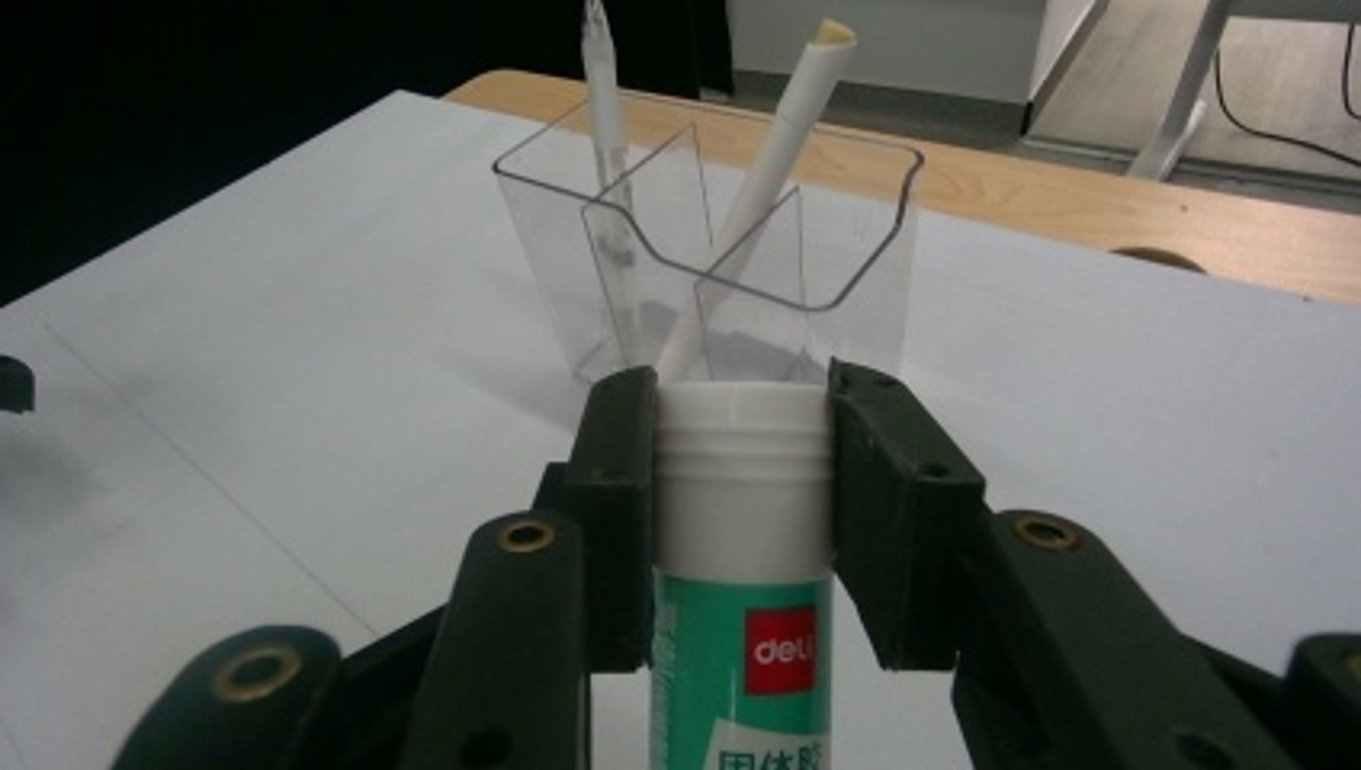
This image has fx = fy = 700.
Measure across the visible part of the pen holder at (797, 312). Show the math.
Physical size ≈ 13.1 cm
Edge pixels: (521, 239), (913, 239)
Size in pixels = 913 - 521 = 392 px
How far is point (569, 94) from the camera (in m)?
0.559
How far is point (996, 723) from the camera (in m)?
0.068
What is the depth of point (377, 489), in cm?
27.6
